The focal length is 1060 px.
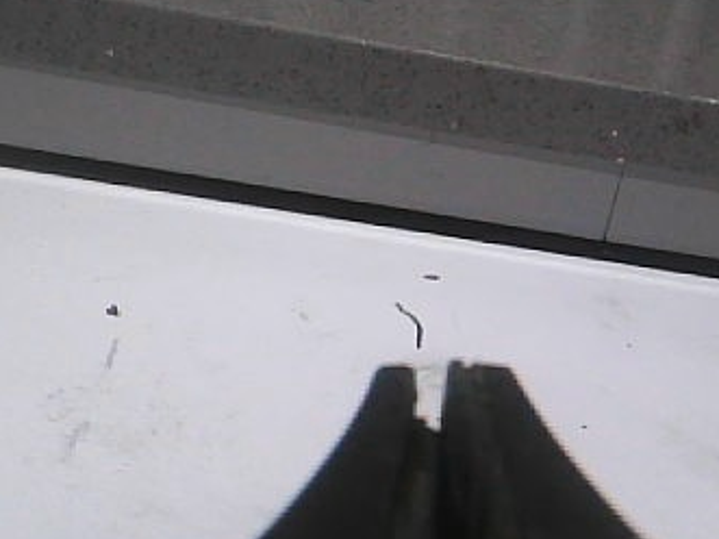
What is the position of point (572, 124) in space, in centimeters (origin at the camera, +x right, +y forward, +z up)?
(10.4, 51.3, 7.1)

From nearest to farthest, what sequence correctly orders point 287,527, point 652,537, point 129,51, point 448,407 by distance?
point 287,527 < point 448,407 < point 652,537 < point 129,51

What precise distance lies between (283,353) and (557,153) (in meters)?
0.179

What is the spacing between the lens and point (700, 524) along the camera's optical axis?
38.3cm

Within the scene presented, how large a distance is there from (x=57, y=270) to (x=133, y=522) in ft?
0.514

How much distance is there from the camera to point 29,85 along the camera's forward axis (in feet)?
1.767

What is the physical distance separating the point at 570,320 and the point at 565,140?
0.301ft

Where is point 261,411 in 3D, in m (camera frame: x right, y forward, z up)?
(-0.036, 0.408, -0.053)

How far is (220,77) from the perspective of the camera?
52.2 cm

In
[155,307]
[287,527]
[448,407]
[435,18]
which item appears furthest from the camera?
[435,18]

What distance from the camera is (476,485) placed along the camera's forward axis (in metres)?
0.096

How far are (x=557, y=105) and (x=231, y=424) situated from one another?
22.4 centimetres

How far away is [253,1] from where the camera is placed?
1.755ft

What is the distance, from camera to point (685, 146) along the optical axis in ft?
1.681

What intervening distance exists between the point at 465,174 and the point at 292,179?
9.0 centimetres

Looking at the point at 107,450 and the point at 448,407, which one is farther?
the point at 107,450

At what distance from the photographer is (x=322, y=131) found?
1.749ft

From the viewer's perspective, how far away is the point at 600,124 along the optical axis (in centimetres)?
51.1

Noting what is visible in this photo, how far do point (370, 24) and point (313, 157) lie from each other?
7.3cm

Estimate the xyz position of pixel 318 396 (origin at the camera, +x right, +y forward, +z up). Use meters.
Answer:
(-0.016, 0.422, -0.049)

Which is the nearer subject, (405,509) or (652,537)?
(405,509)

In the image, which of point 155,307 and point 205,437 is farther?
point 155,307

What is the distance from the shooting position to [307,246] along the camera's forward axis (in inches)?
20.47
